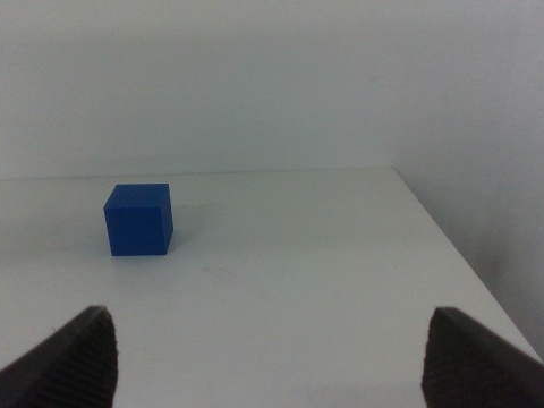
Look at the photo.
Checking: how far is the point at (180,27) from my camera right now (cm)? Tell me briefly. Maybe 57.4 centimeters.
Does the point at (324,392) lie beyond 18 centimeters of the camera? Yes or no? yes
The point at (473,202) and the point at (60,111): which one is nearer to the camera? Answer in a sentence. It looks like the point at (60,111) is nearer.
